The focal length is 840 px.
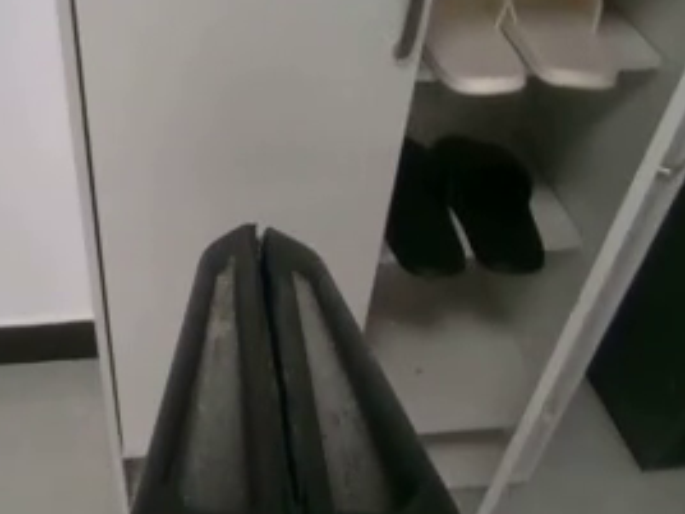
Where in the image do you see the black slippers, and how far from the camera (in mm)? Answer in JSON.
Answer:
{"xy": [466, 205], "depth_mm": 936}

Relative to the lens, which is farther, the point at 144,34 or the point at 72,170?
the point at 72,170

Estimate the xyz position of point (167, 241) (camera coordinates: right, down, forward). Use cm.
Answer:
(-14.6, -1.3, 68.2)

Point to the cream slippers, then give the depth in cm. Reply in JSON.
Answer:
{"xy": [540, 29], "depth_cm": 76.2}

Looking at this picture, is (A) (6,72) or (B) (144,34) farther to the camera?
(A) (6,72)

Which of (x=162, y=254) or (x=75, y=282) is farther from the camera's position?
(x=75, y=282)

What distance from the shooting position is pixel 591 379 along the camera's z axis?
1.22 meters

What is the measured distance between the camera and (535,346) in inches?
40.60

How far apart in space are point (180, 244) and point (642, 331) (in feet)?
2.18

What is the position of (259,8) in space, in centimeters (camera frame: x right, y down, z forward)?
(-5.8, -16.6, 56.8)

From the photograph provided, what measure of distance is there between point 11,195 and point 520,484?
72.3 cm

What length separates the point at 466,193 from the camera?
3.096 ft

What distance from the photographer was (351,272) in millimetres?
765

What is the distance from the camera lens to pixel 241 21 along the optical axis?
57.0cm

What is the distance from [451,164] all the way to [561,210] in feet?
0.41

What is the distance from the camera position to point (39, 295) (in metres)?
1.06

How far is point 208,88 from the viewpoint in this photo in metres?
0.60

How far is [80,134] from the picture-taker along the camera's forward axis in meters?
0.58

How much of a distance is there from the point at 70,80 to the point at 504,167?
53.7 centimetres
